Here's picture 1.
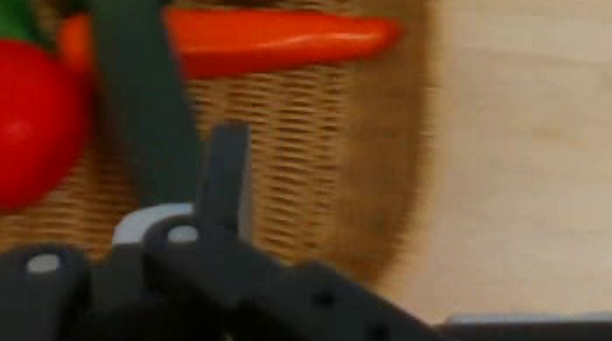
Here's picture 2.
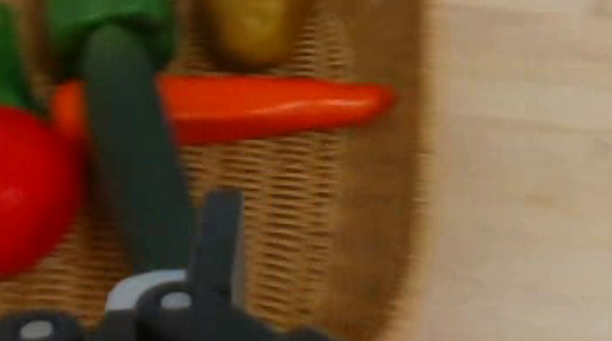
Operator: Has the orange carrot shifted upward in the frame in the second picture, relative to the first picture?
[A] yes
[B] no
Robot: B
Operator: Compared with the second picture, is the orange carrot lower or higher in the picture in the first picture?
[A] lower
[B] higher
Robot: B
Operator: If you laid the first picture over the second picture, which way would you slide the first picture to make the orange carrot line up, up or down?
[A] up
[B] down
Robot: B
